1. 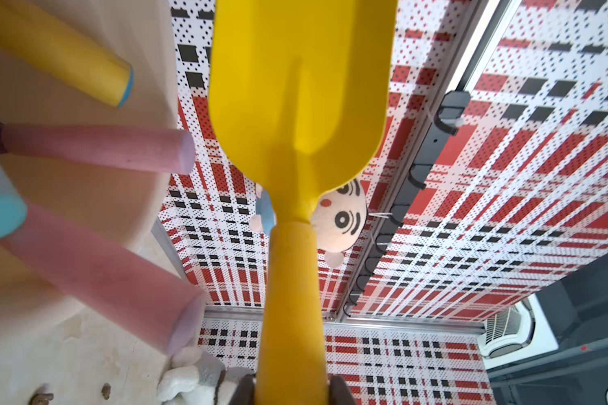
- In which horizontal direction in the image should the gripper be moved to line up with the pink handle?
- Left.
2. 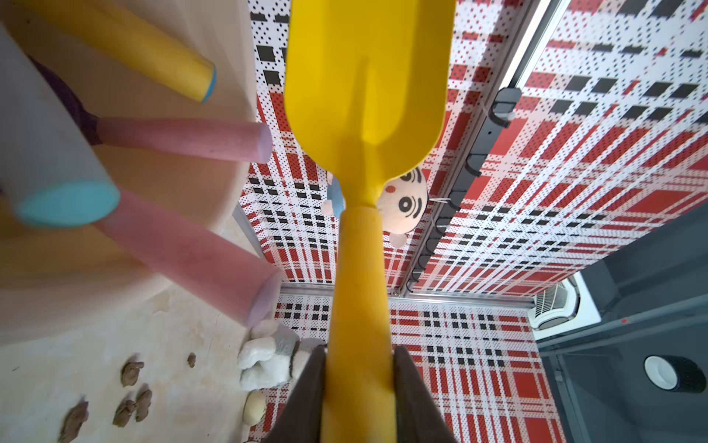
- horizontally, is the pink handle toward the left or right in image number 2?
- Left.
